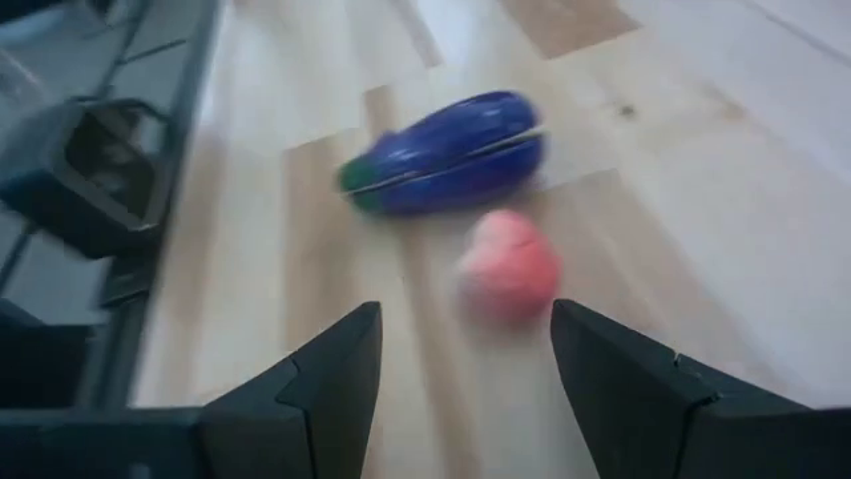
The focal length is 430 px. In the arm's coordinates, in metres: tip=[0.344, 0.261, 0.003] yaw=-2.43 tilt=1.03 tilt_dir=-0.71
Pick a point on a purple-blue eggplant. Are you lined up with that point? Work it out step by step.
Purple-blue eggplant: pixel (446, 151)
Spot straight below the gripper: (480, 346)
Gap right in the picture: about -0.004 m
Gap up in the picture: about 0.056 m
Picture right, in the arm's axes = (cos(yaw), sin(yaw)) = (cos(-2.43), sin(-2.43)) = (-0.757, -0.653)
Picture up, in the arm's axes = (-sin(yaw), cos(yaw)) = (0.653, -0.757)
Move = gap right * picture right + gap up * picture up = -0.004 * (-0.757, -0.653) + 0.056 * (0.653, -0.757) = (0.040, -0.040) m
Target = tip + move = (0.344, 0.261) + (0.040, -0.040) = (0.384, 0.221) m
Length of the move = sqrt(0.040^2 + (-0.040)^2) = 0.057 m
Lined up (within 0.02 m)? 0.057 >= 0.02, so no
